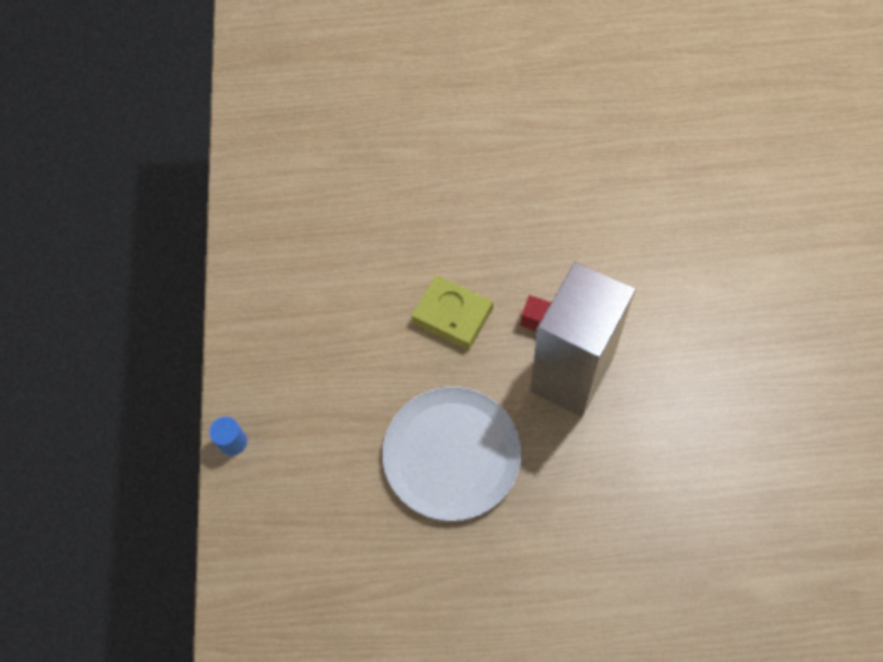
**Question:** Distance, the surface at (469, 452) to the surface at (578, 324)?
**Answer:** 8.5 in.

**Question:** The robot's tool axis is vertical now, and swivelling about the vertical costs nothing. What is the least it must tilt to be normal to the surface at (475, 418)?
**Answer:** 2 deg.

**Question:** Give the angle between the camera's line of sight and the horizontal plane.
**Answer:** 66 deg.

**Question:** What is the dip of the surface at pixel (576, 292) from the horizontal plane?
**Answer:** 0 deg.

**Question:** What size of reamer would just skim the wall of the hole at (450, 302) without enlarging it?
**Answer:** 1.2 in.

